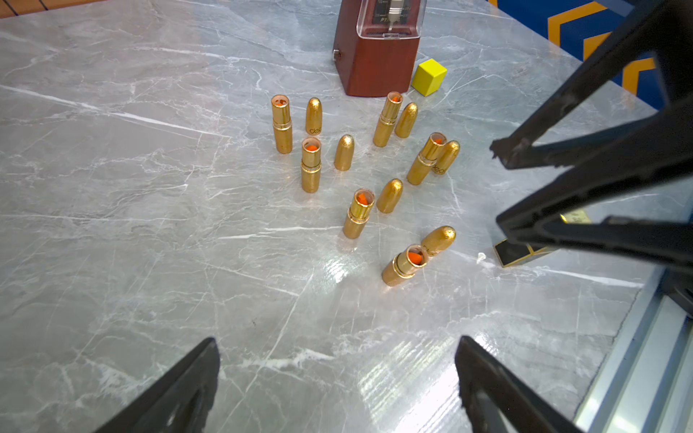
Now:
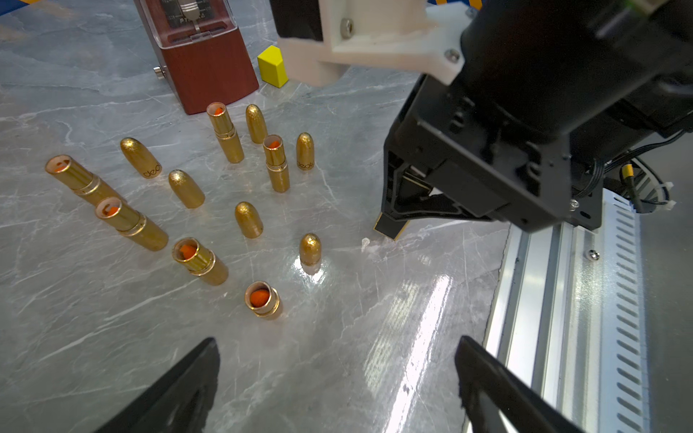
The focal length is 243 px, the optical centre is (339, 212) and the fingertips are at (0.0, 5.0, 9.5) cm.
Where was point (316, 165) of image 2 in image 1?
[447, 173]
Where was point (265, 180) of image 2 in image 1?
[400, 170]
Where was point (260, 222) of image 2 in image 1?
[396, 202]
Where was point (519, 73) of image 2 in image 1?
out of view
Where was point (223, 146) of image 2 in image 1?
[378, 129]
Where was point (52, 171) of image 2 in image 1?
[274, 104]
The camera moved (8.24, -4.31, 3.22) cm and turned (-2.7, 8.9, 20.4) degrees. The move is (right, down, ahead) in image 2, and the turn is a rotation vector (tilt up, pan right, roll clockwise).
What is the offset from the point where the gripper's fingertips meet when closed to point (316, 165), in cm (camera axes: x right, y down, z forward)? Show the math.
Match in image 1: (447, 173)
Lens distortion: small
Corrected for the turn = (447, 173) rotated by (2.7, -8.9, -20.4) degrees = (385, 136)
Shift in x = 385 - 316 = 69 px
Pixels from centre = 385 - 339 = 46 px
Depth = (focal length · move right - pixels from centre · move ahead) / shift = (243 · 8.24 - 46 · 3.22) / 69 = (2002.32 - 148.12) / 69 = 1854.2 / 69 = 26.9 cm
Right of the camera ≈ -2.5 cm
Down from the camera ≈ -4.8 cm
From the fingertips = (right, down, depth) - fingertips = (-2.5, -4.8, 26.9) - (0.0, 5.0, 9.5) = (-2.5, -9.8, 17.4) cm
Between the fingers? no
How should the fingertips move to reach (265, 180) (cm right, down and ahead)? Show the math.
Match in image 1: (400, 170)
Lens distortion: small
Corrected for the turn = (400, 170) rotated by (2.7, -8.9, -20.4) degrees = (342, 147)
Shift in x = 342 - 265 = 77 px
Pixels from centre = 342 - 339 = 3 px
Depth = (focal length · move right - pixels from centre · move ahead) / shift = (243 · 8.24 - 3 · 3.22) / 77 = (2002.32 - 9.66) / 77 = 1992.66 / 77 = 25.9 cm
Right of the camera ≈ -7.9 cm
Down from the camera ≈ -3.1 cm
From the fingertips = (right, down, depth) - fingertips = (-7.9, -3.1, 25.9) - (0.0, 5.0, 9.5) = (-7.9, -8.1, 16.4) cm
Between the fingers? no
